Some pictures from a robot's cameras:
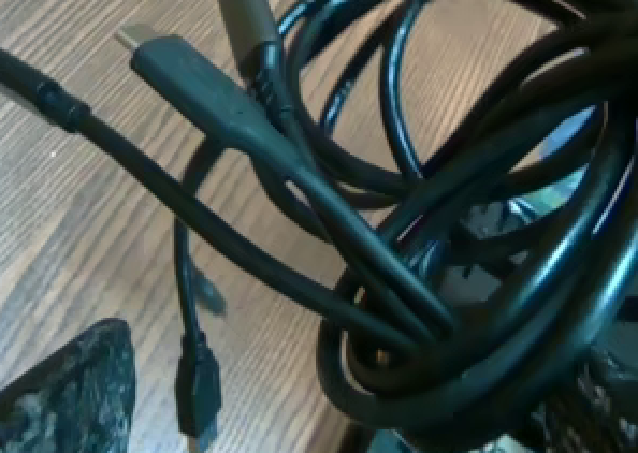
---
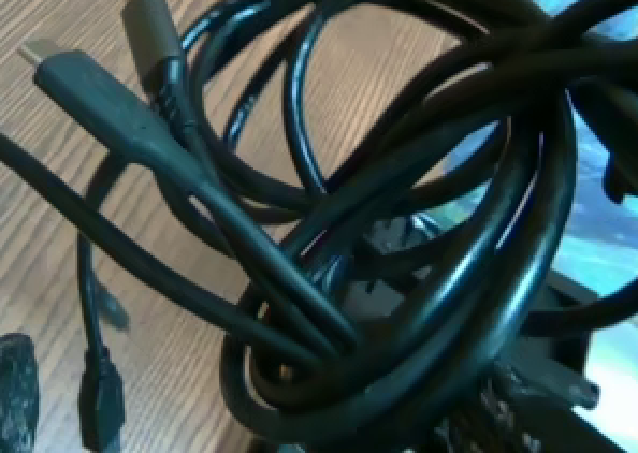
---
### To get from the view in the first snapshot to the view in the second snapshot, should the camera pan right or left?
right

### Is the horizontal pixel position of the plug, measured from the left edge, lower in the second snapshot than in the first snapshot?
yes

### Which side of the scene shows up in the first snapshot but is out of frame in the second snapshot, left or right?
left

